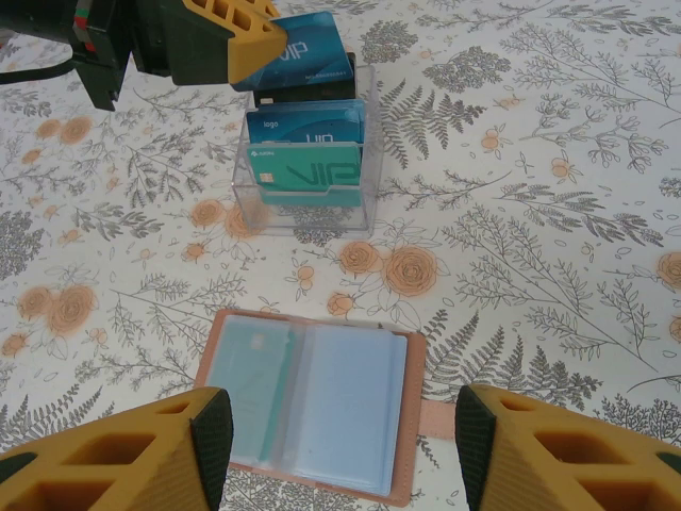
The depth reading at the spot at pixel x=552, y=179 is 31.7 cm.
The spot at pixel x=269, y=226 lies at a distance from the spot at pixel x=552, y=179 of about 22.6 cm.
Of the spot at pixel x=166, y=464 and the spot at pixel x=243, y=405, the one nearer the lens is the spot at pixel x=166, y=464.
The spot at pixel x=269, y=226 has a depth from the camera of 35.3 cm.
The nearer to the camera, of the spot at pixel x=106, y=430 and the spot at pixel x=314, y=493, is the spot at pixel x=106, y=430.
